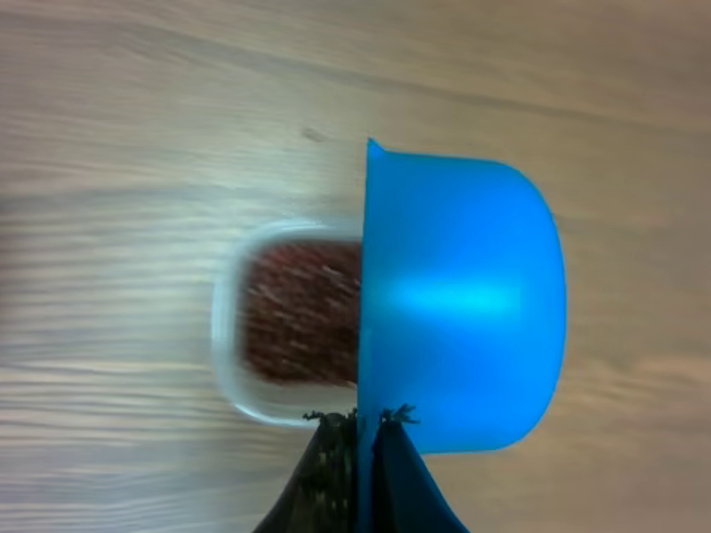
Prompt: whats closer to the camera the spot at x=311, y=119 or the spot at x=609, y=98
Response: spot at x=311, y=119

Prompt: whats closer to the camera the spot at x=402, y=505 or the spot at x=255, y=176
Response: spot at x=402, y=505

Prompt: whats closer to the camera the spot at x=36, y=110 or the spot at x=384, y=27
Response: spot at x=36, y=110

Prompt: Depth of the spot at x=353, y=39 from the viewer? Answer in m.
Response: 0.340

Prompt: What is the direct line distance between the spot at x=609, y=98 and the spot at x=384, y=27? Answer in m.
Response: 0.196

Prompt: Can you measure the spot at x=402, y=505 to the spot at x=255, y=176? Answer in m.
Response: 0.292

